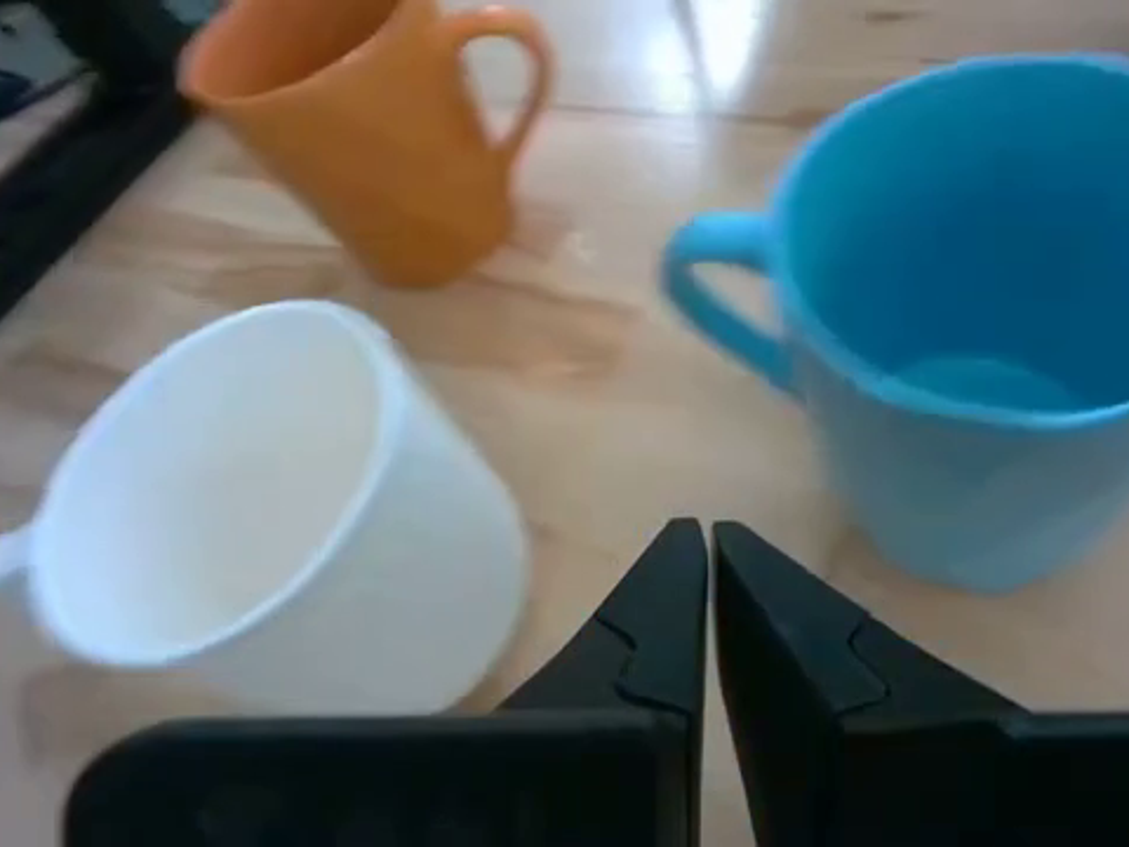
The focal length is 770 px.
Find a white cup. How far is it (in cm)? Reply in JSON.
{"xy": [257, 530], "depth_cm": 21.0}
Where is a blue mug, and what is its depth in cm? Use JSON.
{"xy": [1033, 307], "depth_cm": 19.4}
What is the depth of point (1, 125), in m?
0.49
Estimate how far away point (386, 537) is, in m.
0.15
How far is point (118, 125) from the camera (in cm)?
41.5
